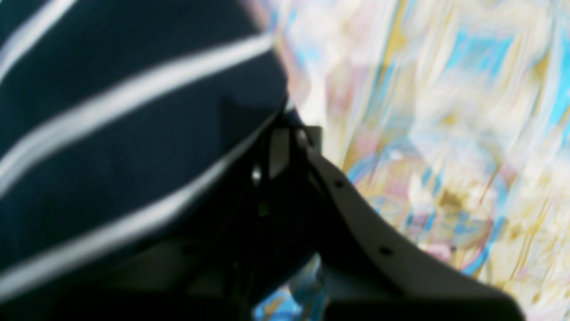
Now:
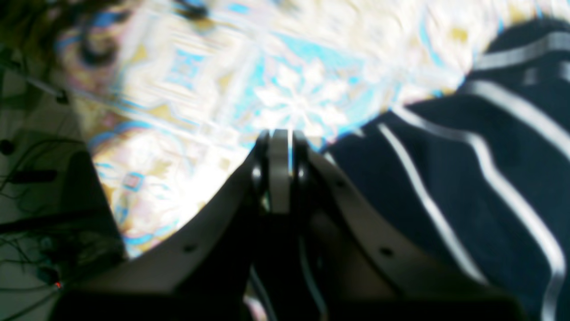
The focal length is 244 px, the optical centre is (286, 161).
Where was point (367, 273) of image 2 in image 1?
on the gripper
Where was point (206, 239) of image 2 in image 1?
on the gripper
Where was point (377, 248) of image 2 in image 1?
on the gripper
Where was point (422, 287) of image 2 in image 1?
on the gripper
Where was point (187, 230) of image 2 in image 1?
on the gripper
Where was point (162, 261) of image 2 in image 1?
on the gripper
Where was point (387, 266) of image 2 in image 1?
on the gripper
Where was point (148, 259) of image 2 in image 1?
on the gripper
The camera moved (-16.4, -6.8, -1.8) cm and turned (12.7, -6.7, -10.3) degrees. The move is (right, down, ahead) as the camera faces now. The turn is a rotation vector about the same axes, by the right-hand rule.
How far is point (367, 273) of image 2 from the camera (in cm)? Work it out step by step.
Same point in image 1: it moves with the camera, so can't triangulate
Depth ≈ 5.7 cm
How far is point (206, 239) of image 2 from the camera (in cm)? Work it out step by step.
Same point in image 1: it moves with the camera, so can't triangulate
Depth ≈ 6.0 cm
